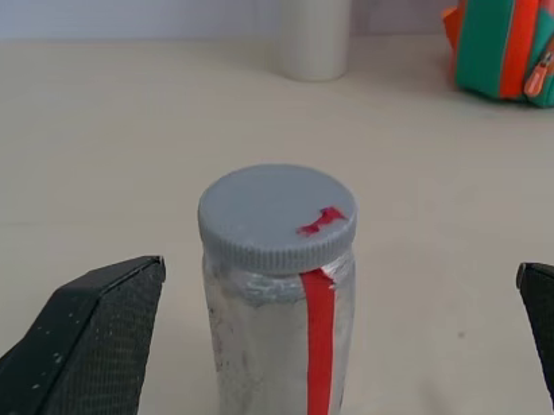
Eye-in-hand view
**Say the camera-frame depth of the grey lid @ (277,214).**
148 mm.

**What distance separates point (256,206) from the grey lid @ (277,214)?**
7 mm.

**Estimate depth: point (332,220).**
145 mm.

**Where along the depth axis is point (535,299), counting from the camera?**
93 mm.

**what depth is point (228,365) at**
166 mm.

